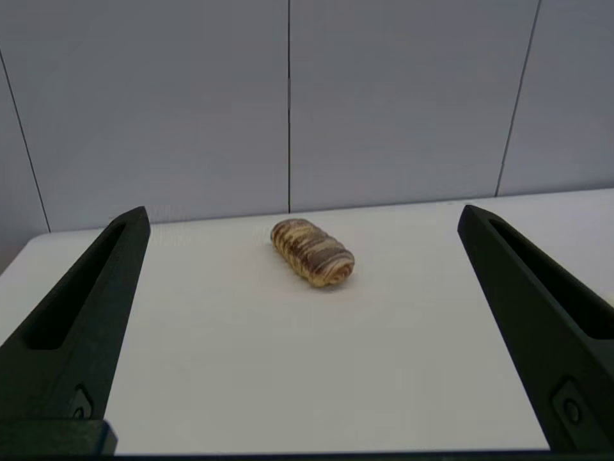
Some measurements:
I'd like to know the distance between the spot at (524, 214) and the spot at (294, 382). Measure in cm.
Looks like 55.9 cm.
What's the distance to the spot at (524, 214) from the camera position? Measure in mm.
Depth: 742 mm.
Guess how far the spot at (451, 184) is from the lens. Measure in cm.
The spot at (451, 184) sits about 78.8 cm away.
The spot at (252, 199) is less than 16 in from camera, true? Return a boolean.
False
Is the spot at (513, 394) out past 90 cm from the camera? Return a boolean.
False
